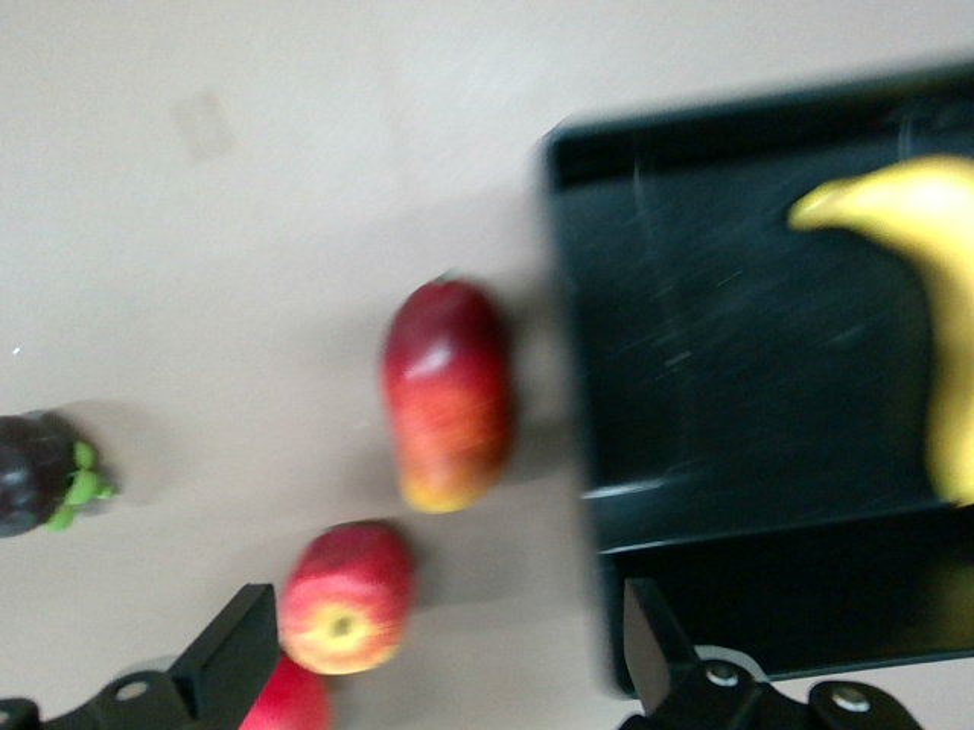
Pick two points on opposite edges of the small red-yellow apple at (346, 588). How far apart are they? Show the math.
Actual size ≈ 7.8 cm
Edges: (346, 523), (346, 674)
Size in the image = 674 - 523 = 151 px
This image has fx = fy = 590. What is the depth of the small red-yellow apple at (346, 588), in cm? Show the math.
Distance = focal length × actual size / size in the image = 590 × 7.8 / 151 = 30.5 cm
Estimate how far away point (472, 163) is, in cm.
29.4
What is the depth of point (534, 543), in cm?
35.1
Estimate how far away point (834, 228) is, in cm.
30.1
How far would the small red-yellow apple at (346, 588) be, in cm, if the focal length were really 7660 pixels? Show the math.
Distance = focal length × actual size / size in the image = 7660 × 7.8 / 151 = 395.7 cm
